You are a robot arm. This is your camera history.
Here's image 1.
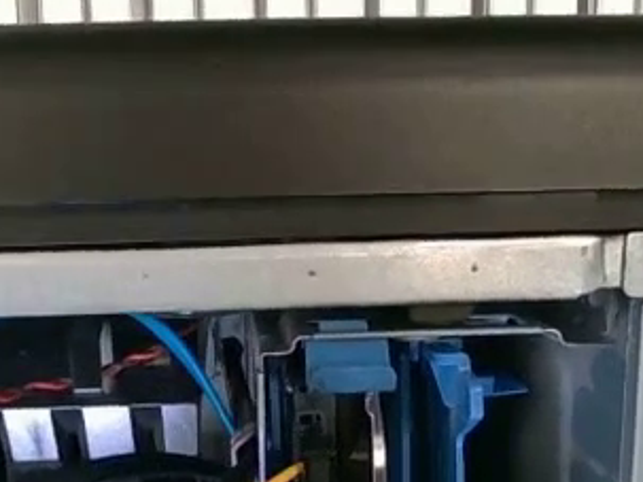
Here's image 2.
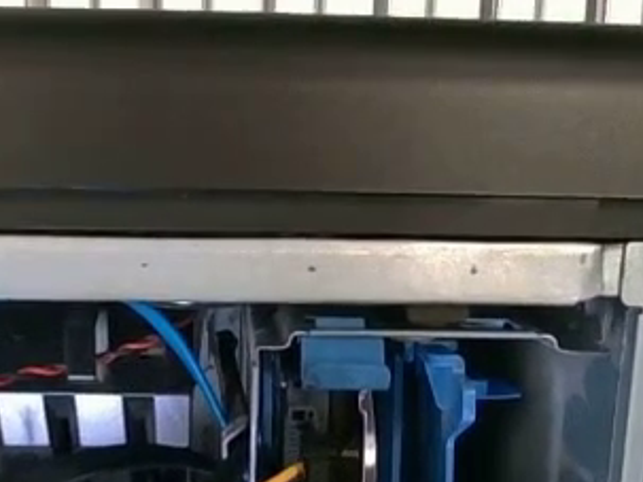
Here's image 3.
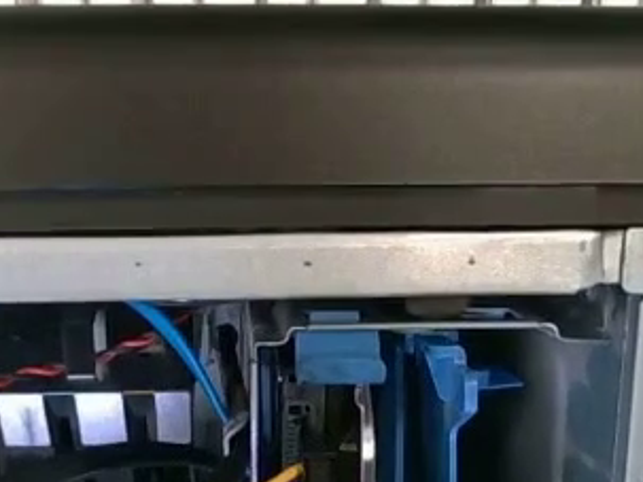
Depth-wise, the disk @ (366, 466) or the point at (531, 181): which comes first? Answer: The point at (531, 181)
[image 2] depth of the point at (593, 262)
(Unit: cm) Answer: 15.0 centimeters
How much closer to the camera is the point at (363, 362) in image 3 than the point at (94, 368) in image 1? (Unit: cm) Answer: 4.5 centimeters
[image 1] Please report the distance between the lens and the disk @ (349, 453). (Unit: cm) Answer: 16.7 centimeters
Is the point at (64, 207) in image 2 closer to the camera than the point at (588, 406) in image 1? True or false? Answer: True
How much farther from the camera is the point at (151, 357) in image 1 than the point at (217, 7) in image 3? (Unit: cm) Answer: 6.3 centimeters
